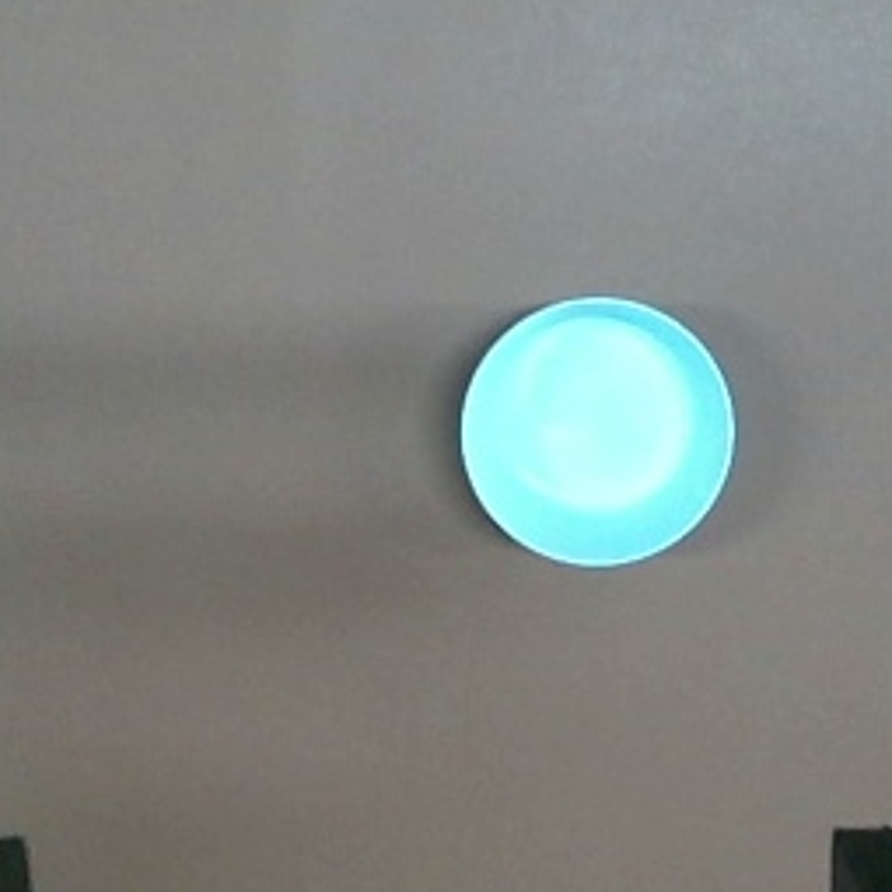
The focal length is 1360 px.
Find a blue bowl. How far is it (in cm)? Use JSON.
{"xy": [596, 425], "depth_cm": 63.3}
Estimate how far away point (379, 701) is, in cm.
66.4
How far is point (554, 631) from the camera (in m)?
0.66
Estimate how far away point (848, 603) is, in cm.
65.1
